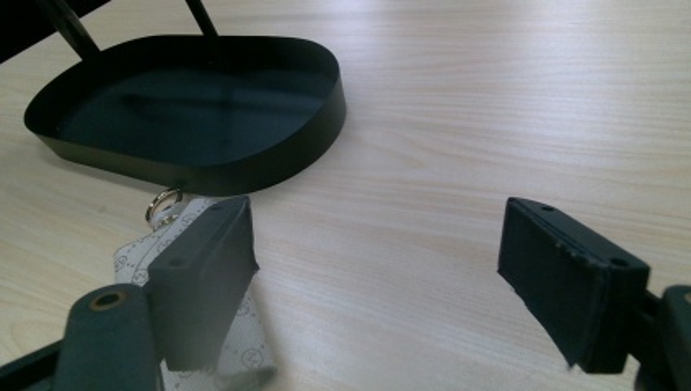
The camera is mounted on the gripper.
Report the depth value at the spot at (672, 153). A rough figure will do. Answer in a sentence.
In camera coordinates, the spot at (672, 153) has a depth of 196mm.
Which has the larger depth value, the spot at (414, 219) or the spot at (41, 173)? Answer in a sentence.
Given the spot at (414, 219) and the spot at (41, 173), the farther one from the lens is the spot at (41, 173).
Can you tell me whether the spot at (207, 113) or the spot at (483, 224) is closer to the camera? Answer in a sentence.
In this photo, of the spot at (207, 113) and the spot at (483, 224), the one closer to the camera is the spot at (483, 224).
